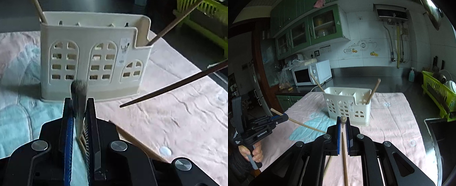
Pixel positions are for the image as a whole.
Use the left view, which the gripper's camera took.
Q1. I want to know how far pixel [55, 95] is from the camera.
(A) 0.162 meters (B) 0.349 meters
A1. B

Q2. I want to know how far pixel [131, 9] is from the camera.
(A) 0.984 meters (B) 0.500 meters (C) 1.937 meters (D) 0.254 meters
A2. A

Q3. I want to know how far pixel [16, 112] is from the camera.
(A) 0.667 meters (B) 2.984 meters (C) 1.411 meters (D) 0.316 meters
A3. D

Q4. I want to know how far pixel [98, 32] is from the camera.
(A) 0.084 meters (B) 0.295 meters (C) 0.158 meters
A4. B

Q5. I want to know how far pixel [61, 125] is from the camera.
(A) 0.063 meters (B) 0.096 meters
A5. B

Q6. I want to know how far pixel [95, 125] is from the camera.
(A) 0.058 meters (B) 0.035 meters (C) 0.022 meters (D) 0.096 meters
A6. D

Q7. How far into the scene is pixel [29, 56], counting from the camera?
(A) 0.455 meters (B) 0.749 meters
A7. A

